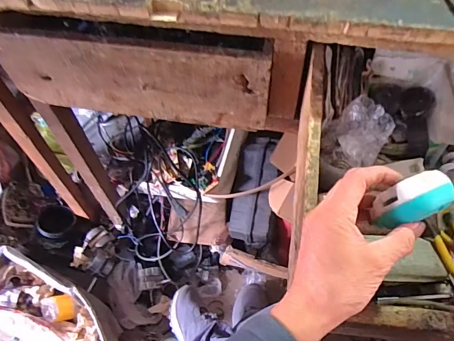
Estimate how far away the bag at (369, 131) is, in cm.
45.1
